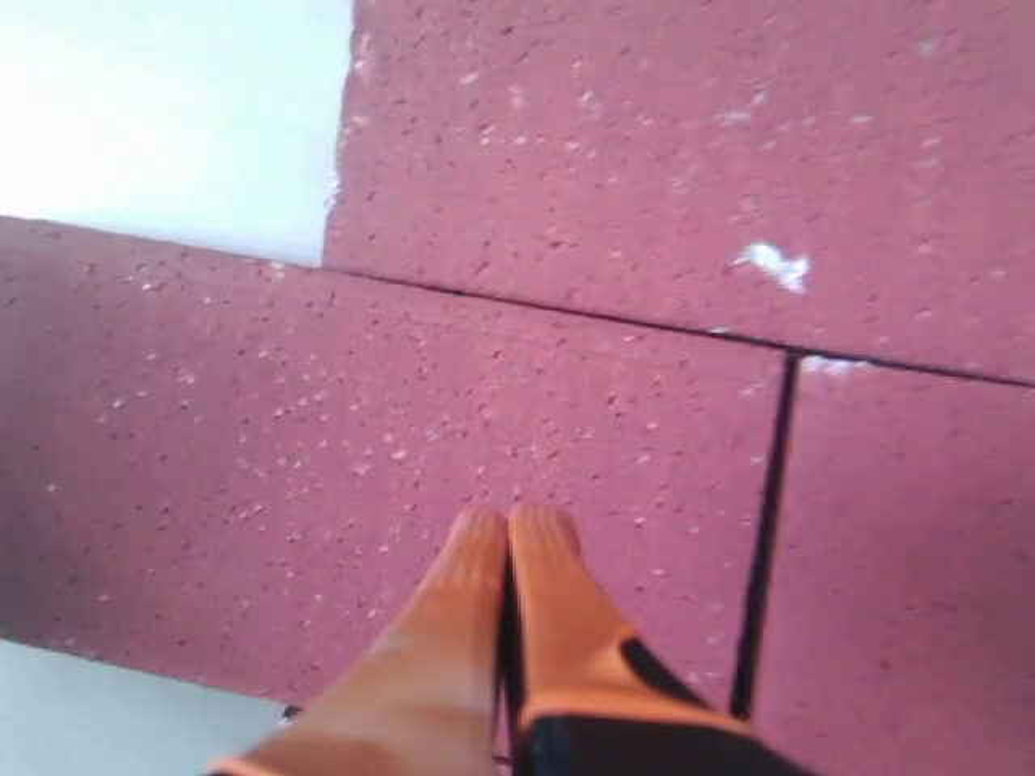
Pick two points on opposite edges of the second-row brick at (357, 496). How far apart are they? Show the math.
Physical size ≈ 10.7 cm
Endpoints: (326, 681), (394, 288)
Size in pixels = sqrt((394 - 326)^2 + (681 - 288)^2) = 399 px
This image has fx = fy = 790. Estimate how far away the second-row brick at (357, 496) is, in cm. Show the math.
Distance = focal length * physical size / size in pixels = 790 * 10.7 / 399 = 21.2 cm
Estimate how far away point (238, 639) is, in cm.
21.7
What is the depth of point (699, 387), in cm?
20.3
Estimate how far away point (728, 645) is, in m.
0.203
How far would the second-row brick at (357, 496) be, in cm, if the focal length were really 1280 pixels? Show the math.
Distance = focal length * physical size / size in pixels = 1280 * 10.7 / 399 = 34.3 cm
